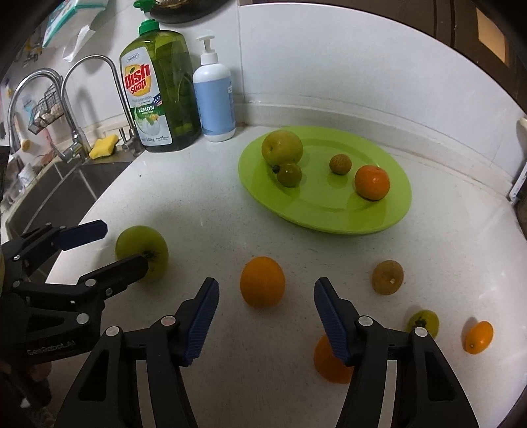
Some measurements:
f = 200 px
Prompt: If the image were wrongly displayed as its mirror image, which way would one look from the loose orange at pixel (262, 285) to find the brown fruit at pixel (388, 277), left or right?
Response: Left

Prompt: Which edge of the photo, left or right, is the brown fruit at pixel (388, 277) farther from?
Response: Left

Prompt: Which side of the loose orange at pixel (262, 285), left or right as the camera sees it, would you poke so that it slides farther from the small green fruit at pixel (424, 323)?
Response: Right

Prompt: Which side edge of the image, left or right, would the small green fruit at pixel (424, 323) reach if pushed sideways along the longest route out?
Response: Left

